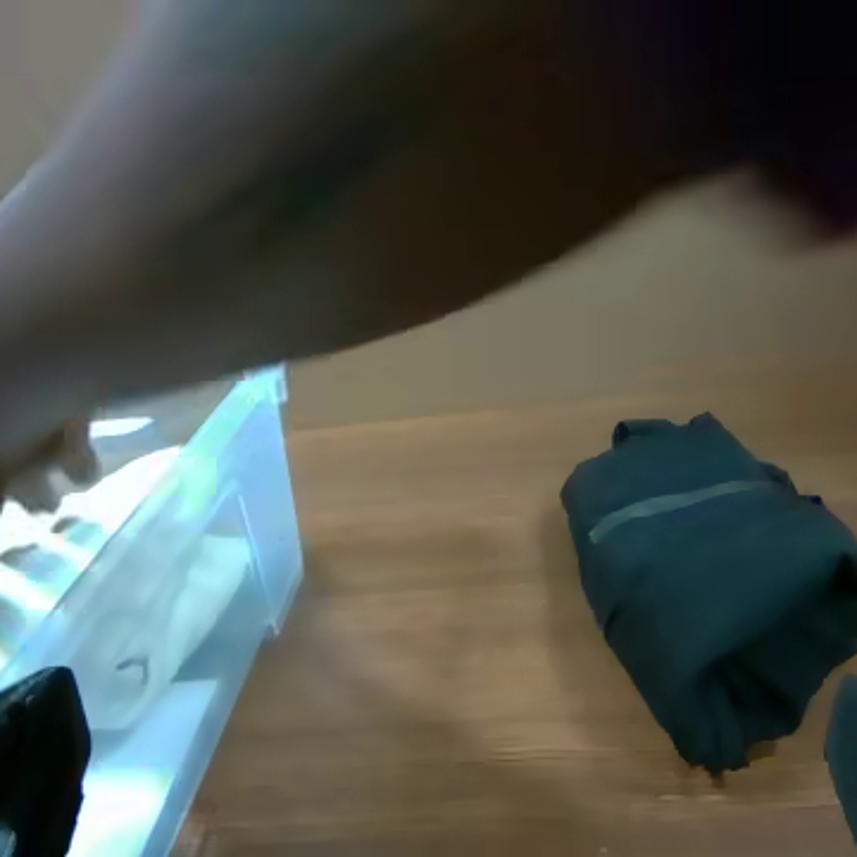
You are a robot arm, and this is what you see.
- Which half of a non-mirrored copy of this photo contains the part of the container seen at (205, 536), right or left?
- left
- Which side edge of the image, right or left, would the container seen at (205, 536) reach if pushed sideways along the longest route out?
- right
